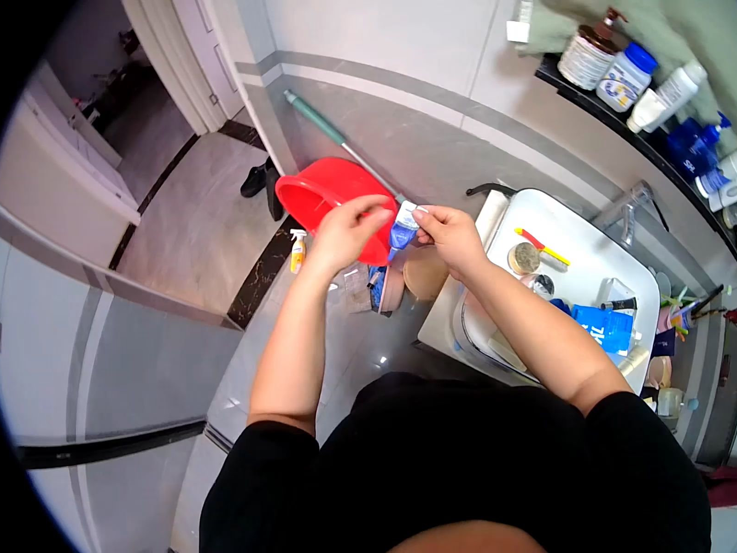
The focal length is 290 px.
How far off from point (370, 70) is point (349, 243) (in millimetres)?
526

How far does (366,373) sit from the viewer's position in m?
1.351

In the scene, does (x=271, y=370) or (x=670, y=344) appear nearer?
(x=271, y=370)

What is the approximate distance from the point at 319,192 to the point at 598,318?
0.923 metres

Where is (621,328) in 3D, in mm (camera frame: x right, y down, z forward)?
(539, 117, 426)

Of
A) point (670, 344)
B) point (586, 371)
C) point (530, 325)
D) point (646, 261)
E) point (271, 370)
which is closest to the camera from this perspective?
point (586, 371)

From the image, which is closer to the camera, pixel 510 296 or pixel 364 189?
pixel 510 296

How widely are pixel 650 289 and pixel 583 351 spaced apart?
52.4 cm

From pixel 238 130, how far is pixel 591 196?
2298mm

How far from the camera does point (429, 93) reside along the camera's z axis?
55.7 centimetres

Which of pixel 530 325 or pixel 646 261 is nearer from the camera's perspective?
pixel 530 325

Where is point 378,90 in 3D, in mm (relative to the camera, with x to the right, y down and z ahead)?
(7, -481, 627)

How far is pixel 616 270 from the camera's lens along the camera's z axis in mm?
513

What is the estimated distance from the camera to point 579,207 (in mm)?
547

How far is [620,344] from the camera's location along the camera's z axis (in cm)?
41.3

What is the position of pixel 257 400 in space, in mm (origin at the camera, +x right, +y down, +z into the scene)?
(-144, 153, 316)

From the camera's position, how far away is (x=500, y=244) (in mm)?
589

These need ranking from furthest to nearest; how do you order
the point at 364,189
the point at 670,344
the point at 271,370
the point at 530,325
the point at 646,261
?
the point at 364,189
the point at 646,261
the point at 670,344
the point at 271,370
the point at 530,325

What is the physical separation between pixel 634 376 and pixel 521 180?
0.575 m

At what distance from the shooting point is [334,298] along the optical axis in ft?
4.559

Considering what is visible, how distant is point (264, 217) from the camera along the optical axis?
154.4cm

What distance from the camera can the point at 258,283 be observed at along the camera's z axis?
146.8 centimetres

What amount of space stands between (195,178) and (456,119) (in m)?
1.953
